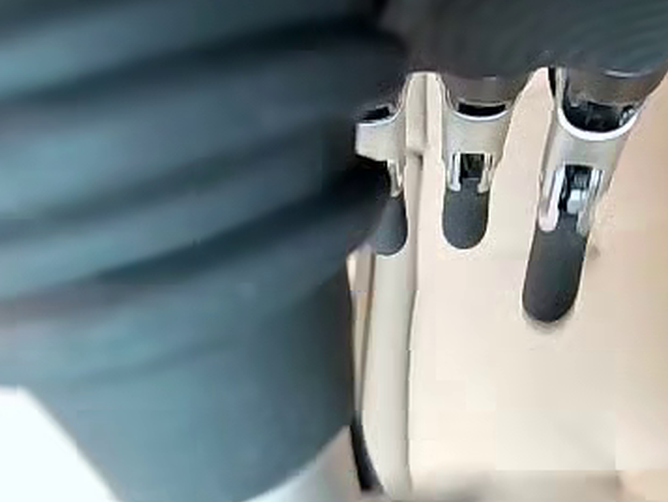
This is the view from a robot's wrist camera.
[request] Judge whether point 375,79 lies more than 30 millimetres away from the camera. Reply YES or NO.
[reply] YES
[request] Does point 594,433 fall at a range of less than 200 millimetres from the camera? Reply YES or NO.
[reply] NO
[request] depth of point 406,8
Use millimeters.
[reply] 62 millimetres
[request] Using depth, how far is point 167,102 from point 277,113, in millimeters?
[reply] 9 millimetres
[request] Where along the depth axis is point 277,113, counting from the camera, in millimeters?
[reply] 52 millimetres
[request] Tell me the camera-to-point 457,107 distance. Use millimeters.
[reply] 142 millimetres
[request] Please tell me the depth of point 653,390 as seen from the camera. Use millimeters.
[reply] 414 millimetres
